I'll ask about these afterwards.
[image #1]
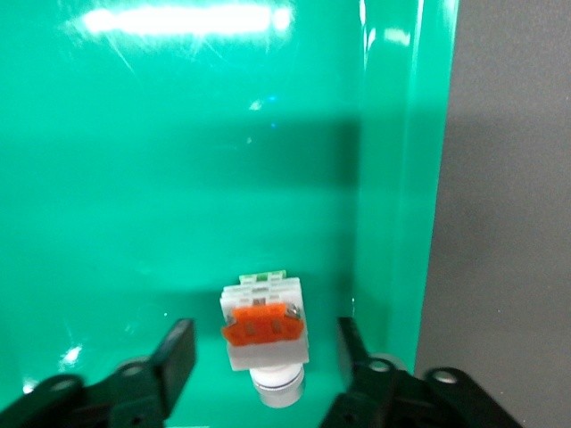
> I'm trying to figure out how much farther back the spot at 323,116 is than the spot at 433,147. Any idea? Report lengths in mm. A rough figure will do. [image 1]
26
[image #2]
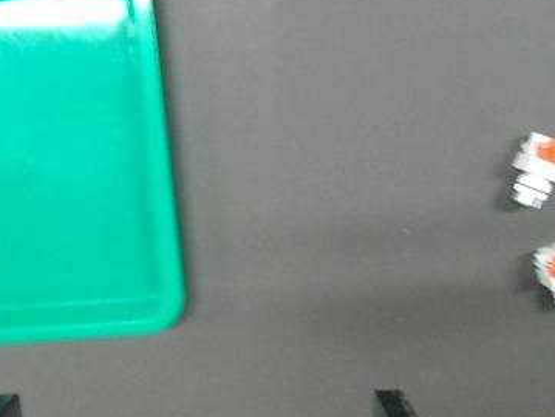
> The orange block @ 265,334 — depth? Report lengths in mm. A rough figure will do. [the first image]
154
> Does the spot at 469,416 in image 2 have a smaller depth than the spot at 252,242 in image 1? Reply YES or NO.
NO
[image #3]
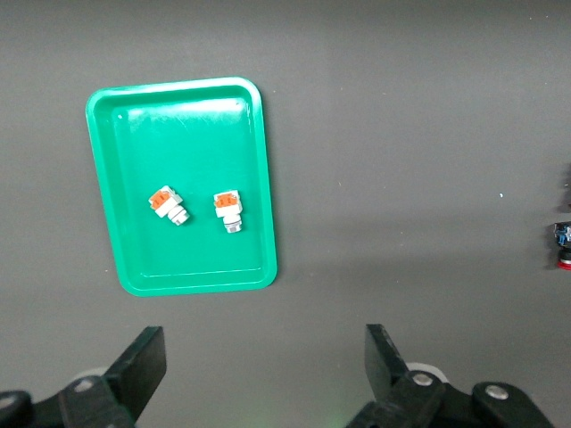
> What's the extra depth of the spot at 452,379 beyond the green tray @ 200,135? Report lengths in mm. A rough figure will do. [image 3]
91
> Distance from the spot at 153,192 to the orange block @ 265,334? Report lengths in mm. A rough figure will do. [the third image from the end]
83
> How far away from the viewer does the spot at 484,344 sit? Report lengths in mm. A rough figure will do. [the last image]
619
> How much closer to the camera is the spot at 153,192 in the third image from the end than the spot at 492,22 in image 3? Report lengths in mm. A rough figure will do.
341
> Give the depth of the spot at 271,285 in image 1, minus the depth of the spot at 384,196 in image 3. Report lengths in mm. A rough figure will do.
-397
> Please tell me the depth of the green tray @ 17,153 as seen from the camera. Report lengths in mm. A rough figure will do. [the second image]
533
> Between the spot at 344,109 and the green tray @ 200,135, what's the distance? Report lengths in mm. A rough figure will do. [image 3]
227
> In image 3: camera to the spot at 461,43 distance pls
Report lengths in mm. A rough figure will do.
509
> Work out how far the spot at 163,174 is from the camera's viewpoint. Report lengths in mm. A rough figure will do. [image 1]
158
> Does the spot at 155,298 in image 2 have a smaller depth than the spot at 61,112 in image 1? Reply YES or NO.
NO
